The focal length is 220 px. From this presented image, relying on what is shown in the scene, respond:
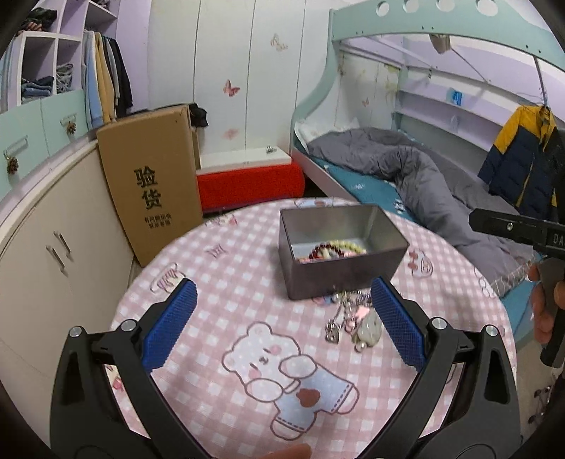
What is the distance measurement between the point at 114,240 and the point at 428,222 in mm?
1436

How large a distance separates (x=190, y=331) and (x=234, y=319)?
0.171 ft

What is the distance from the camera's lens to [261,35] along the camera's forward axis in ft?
3.848

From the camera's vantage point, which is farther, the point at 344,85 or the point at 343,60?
the point at 344,85

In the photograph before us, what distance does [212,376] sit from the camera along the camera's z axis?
15.8 cm

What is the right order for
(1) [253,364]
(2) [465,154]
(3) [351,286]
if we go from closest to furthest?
(1) [253,364] < (3) [351,286] < (2) [465,154]

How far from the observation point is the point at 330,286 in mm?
235

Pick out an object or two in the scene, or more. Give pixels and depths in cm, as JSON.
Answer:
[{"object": "grey rectangular metal tin", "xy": [339, 272], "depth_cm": 22.3}, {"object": "pink checked bear-print cloth", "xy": [219, 282], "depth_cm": 25.4}]

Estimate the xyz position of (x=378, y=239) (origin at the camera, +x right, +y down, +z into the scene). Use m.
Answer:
(0.136, 0.031, 0.294)

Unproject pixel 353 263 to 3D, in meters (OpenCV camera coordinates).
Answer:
(0.073, 0.048, 0.219)

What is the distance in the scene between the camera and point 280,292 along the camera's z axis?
0.821 ft

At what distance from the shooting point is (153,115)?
719mm

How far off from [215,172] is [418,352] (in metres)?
1.432

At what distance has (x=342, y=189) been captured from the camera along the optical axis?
118.5 centimetres

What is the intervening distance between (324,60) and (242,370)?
193.7 cm

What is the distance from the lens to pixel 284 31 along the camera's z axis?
3.917ft

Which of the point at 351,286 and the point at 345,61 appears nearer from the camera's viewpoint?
the point at 351,286

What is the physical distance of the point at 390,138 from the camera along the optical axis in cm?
148.0
